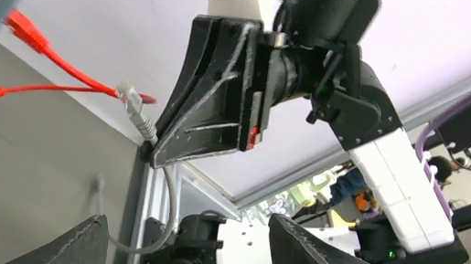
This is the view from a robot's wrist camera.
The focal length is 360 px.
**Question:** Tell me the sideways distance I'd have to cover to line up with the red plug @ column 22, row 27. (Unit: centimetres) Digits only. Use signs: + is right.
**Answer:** -10.5

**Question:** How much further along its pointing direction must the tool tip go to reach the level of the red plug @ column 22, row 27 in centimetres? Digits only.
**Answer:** 13.4

